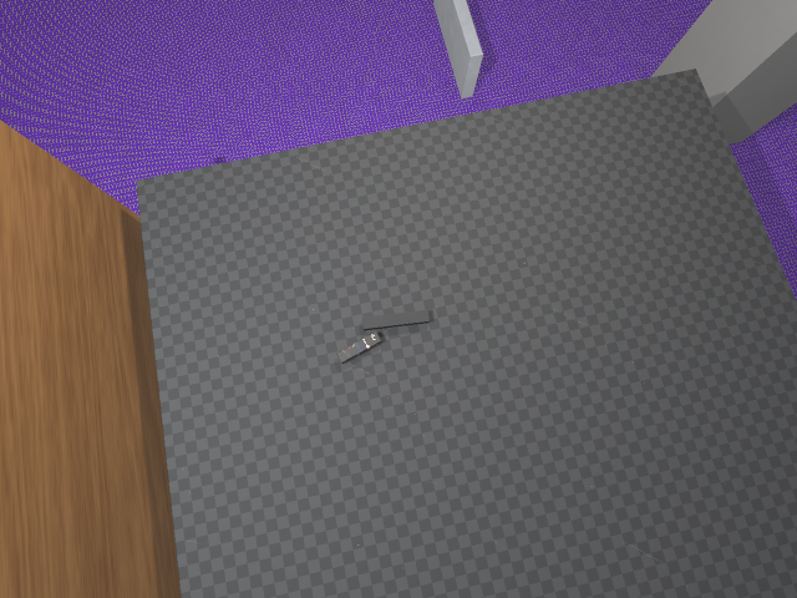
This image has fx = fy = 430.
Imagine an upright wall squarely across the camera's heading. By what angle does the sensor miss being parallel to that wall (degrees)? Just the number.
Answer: 78
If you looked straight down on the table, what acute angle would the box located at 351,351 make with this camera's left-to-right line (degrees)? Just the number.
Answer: 29
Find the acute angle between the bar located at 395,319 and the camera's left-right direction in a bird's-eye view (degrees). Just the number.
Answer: 7
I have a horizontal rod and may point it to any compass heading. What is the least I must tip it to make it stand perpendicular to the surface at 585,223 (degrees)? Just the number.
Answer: 90
